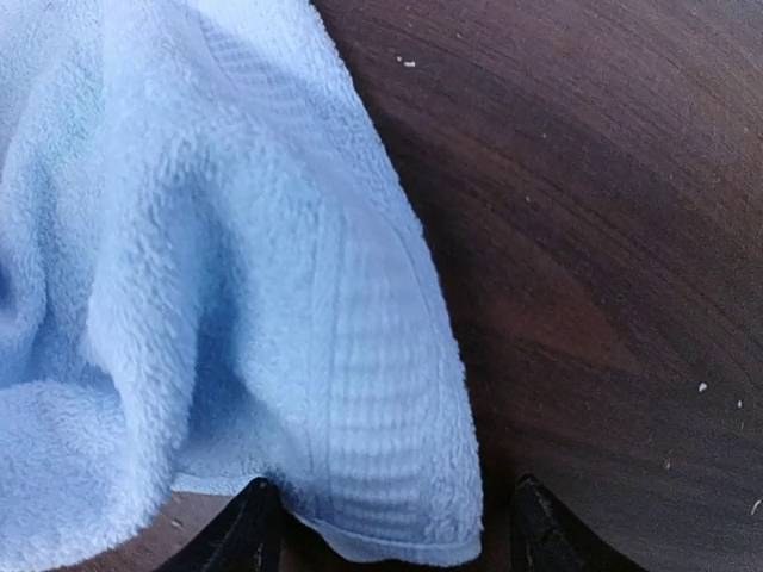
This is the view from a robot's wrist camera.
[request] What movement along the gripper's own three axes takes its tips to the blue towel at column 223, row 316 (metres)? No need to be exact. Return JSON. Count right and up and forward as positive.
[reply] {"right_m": -0.04, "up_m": 0.05, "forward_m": 0.01}
